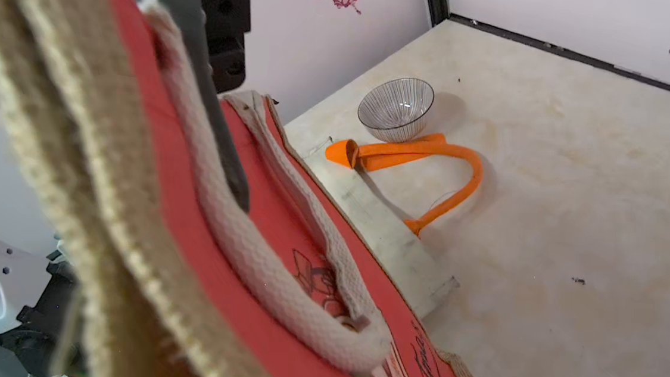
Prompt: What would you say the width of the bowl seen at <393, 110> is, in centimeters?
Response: 10.3

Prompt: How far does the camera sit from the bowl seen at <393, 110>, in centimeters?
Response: 63.1

